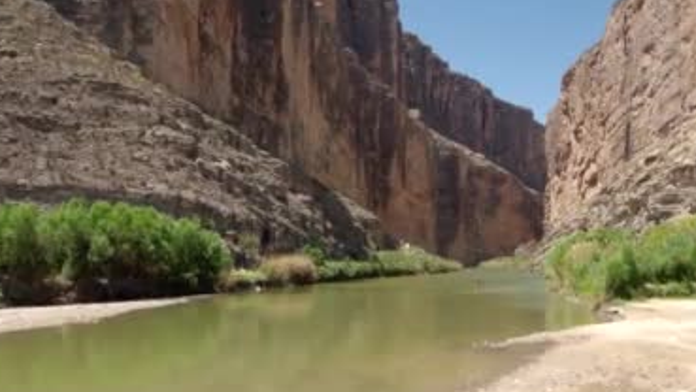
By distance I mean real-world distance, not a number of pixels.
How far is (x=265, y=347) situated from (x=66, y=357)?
144 inches

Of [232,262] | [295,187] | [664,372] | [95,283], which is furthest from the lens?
[295,187]

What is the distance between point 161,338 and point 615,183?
38803mm

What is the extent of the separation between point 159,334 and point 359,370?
6.92 metres

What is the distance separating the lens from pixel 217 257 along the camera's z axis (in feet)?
96.7

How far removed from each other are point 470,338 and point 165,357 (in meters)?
6.26

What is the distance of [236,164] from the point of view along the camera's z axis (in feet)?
133

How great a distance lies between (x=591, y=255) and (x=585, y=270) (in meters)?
2.97

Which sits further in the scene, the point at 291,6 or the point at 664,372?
the point at 291,6

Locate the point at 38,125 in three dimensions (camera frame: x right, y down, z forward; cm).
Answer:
(-1407, -319, 3262)

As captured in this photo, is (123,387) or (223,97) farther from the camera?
(223,97)

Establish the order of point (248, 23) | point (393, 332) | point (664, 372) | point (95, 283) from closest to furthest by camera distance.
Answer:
point (664, 372) < point (393, 332) < point (95, 283) < point (248, 23)

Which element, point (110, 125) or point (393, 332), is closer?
point (393, 332)

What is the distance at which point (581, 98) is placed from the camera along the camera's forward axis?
75480mm

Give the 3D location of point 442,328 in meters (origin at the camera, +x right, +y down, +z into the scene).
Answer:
(2.30, 3.24, 16.49)

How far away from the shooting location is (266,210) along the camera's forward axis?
39.6 metres

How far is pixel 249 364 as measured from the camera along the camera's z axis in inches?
472

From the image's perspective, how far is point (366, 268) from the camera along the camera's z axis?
4726cm

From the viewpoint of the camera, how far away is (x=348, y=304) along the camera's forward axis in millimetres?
24913

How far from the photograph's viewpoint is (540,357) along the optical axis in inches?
456

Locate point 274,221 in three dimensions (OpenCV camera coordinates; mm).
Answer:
(-4142, 1484, 39502)

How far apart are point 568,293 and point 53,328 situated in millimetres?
19674

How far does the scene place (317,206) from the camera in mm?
48073
